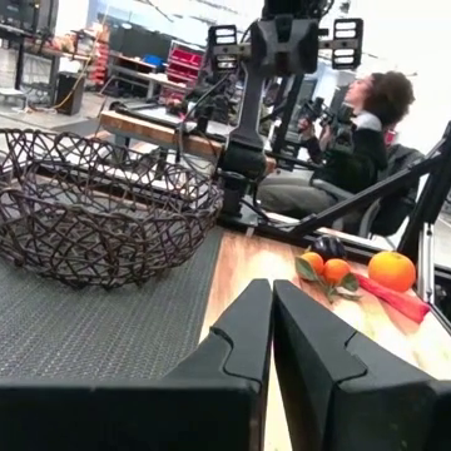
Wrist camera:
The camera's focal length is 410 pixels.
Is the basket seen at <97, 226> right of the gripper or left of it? Left.
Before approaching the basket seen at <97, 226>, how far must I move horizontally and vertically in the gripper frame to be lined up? 0.145 m left, then 0.072 m down.
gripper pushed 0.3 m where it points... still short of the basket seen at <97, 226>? No.
